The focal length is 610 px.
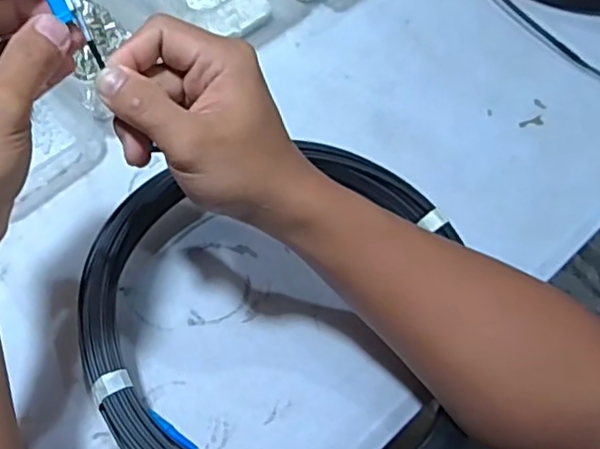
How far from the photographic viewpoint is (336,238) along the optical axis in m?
0.342

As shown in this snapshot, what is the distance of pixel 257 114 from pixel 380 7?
1.166ft

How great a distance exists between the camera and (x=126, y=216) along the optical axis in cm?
42.3

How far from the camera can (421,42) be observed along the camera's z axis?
1.982 ft

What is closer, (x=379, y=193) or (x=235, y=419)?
(x=235, y=419)

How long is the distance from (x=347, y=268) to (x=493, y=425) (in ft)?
0.411

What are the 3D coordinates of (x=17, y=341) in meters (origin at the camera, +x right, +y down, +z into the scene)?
(-0.208, 0.086, 0.416)

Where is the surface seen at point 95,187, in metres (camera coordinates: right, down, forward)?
(-0.172, -0.032, 0.496)

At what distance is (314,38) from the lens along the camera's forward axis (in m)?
0.601

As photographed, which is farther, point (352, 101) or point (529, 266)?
point (352, 101)

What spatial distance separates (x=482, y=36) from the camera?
23.97 inches

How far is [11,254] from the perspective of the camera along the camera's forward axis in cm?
45.1

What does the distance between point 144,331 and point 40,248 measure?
0.368ft

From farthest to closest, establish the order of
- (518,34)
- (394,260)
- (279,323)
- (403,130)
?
(518,34), (403,130), (279,323), (394,260)

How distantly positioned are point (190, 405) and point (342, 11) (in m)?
0.405

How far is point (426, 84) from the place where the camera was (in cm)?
58.5

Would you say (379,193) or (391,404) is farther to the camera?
(379,193)

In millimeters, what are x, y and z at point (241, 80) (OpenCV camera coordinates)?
(-31, -73, 320)

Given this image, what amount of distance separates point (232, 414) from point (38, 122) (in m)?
0.299

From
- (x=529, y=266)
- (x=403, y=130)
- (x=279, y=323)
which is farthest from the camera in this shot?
(x=403, y=130)

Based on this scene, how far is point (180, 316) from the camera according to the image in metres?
0.445

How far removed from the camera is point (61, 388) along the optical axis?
1.324 ft

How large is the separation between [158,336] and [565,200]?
0.352 m
